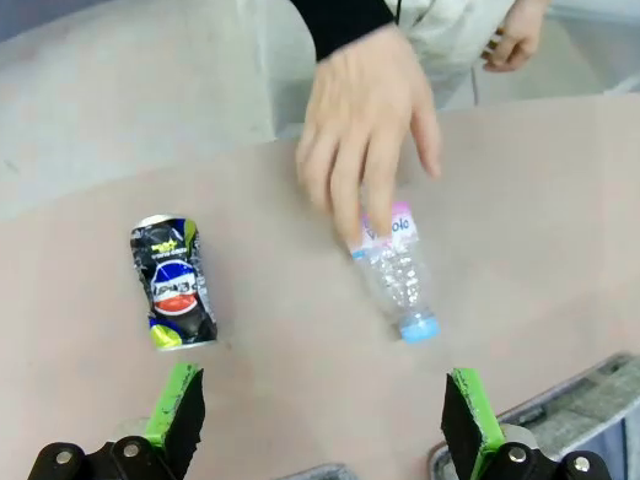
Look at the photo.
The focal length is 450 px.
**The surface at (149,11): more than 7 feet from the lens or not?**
nope

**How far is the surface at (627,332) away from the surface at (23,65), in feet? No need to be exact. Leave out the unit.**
6

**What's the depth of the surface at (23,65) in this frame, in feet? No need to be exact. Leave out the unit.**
4

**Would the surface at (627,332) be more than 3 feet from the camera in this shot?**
nope

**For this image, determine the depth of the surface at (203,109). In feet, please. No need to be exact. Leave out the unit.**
4

